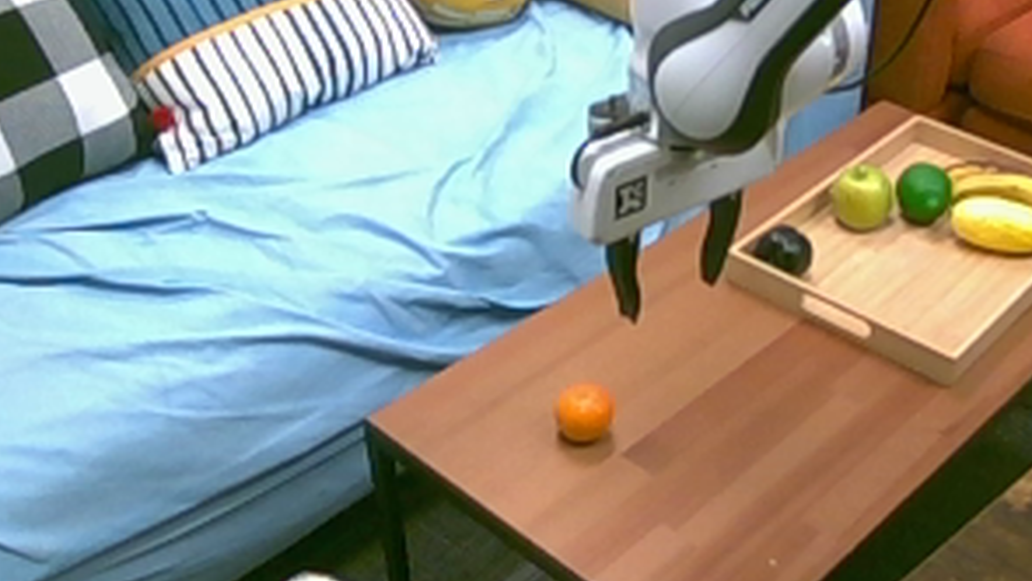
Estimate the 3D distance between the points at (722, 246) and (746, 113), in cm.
29.8
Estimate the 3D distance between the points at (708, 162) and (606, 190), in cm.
10.4
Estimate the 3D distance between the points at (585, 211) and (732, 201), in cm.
15.9
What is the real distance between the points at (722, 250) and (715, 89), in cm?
31.1
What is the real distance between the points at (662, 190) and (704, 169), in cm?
4.4
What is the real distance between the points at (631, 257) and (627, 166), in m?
0.09
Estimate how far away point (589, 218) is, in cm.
106.4
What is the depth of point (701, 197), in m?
1.13
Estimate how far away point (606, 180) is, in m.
1.05
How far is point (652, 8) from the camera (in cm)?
100.8
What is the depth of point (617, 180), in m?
1.06
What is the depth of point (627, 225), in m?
1.09
